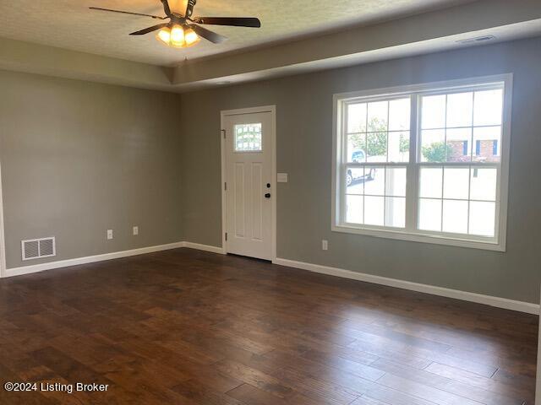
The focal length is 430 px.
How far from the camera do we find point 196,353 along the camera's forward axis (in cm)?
306

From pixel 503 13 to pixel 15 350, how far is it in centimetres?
445

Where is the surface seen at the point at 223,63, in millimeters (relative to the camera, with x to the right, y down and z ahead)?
(-587, -1740, 5398)

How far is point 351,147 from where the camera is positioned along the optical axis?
5039 mm

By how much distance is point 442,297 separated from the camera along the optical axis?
4297mm

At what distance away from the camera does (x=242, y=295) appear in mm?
4406

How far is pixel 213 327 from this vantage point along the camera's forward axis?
11.6ft

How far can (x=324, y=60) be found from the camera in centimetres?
455

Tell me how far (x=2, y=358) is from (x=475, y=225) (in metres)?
4.10

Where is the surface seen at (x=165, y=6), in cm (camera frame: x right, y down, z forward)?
(-79, -147, 323)

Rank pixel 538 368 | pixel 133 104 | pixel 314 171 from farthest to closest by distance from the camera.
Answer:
pixel 133 104
pixel 314 171
pixel 538 368

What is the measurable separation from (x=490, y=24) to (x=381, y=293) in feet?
8.69

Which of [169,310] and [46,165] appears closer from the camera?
[169,310]

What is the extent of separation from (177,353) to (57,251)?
10.7 feet

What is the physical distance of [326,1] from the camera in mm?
3494

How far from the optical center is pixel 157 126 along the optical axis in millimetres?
6590

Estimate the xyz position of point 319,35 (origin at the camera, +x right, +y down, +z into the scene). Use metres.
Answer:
(0.50, -1.73, 4.47)

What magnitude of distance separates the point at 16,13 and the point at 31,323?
2.69 m

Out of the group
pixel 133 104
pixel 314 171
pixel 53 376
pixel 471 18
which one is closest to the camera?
pixel 53 376

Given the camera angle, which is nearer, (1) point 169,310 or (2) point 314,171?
(1) point 169,310

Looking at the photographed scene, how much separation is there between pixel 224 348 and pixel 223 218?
3399 millimetres

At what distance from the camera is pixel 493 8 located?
3.41 m
